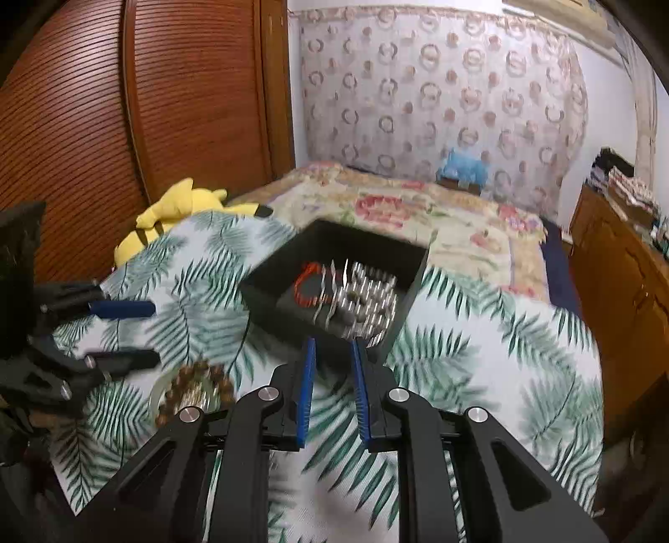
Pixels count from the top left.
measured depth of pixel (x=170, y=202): 617 mm
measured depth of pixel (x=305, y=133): 2066 mm
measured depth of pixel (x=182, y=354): 216 mm
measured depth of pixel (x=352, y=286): 247 mm
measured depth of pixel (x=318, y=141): 2053 mm
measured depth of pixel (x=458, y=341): 217 mm
